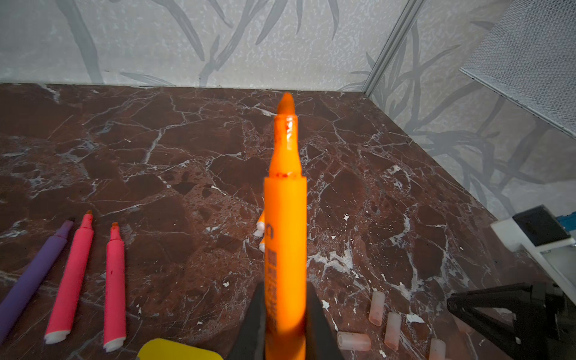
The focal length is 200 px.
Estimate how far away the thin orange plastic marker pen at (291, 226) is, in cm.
6.8
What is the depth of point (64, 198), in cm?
25.0
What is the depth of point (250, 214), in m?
0.31
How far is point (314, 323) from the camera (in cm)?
6.4
